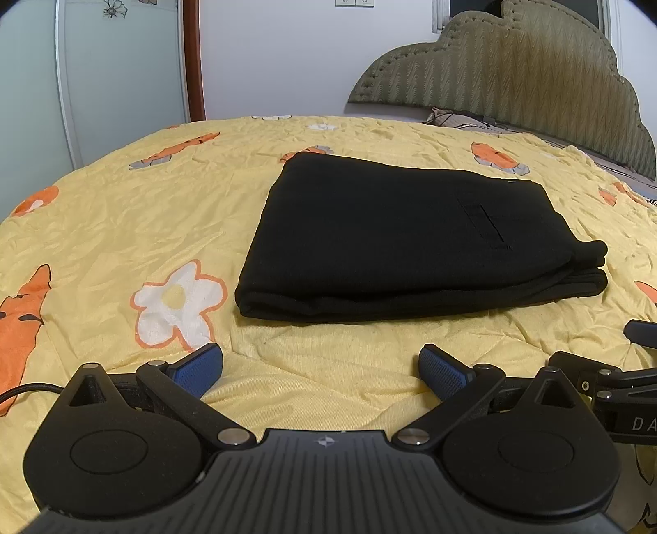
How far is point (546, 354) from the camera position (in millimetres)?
138

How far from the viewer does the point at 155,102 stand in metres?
0.883

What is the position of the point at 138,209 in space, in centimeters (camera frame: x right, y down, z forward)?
(-19.2, -6.8, 27.1)

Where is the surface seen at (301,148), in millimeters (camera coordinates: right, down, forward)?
(-34, -185, 424)

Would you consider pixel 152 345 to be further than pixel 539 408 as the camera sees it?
Yes

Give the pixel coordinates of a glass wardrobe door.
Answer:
[103,82]

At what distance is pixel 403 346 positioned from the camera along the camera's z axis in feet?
0.485

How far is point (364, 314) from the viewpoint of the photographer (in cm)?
15.4

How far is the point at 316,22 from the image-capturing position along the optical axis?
1.017 meters

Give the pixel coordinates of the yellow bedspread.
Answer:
(123, 230)

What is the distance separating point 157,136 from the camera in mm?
617

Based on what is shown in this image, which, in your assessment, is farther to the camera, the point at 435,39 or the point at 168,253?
the point at 435,39

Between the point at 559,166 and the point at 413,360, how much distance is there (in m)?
0.643

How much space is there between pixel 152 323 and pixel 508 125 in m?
1.559

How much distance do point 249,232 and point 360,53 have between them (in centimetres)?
129.4

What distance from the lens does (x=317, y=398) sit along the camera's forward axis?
0.405ft

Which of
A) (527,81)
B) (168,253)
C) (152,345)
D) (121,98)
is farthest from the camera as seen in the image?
(527,81)

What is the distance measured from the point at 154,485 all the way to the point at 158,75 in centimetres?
127.7

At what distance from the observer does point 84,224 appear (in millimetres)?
253
